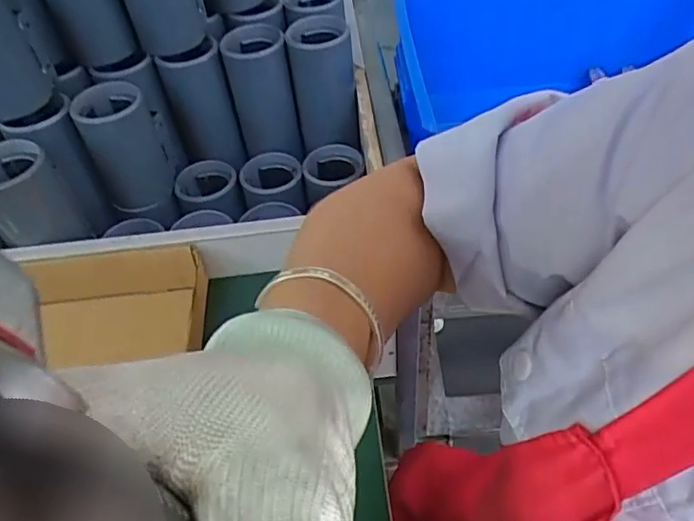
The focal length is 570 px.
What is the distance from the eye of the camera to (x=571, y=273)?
0.856ft

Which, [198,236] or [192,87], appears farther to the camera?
[192,87]

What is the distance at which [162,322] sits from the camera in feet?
2.015

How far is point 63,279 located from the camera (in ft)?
1.929

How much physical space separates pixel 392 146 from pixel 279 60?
0.174 m

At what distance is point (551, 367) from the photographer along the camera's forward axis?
0.251 meters

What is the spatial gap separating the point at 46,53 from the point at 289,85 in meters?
0.280

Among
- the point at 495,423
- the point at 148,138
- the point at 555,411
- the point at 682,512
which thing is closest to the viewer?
the point at 682,512

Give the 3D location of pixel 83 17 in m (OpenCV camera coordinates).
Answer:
(-0.310, -0.286, 0.667)

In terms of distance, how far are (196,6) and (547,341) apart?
2.033 ft

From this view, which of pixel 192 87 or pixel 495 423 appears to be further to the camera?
pixel 495 423

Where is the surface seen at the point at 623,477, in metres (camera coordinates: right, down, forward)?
(0.105, 0.082, 0.215)

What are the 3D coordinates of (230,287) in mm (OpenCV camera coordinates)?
(-131, 31, 640)

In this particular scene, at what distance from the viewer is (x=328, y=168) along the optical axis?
74.5 cm

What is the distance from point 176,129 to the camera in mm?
741

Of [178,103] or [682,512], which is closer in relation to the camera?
[682,512]

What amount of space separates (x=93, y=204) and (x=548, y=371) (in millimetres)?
606

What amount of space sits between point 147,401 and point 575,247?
0.198 meters

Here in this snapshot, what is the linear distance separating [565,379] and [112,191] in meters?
0.606

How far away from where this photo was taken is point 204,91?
71.2cm

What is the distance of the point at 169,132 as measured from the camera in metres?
0.720

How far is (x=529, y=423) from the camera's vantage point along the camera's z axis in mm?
262

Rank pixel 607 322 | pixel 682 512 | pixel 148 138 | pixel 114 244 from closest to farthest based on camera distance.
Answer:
1. pixel 682 512
2. pixel 607 322
3. pixel 114 244
4. pixel 148 138
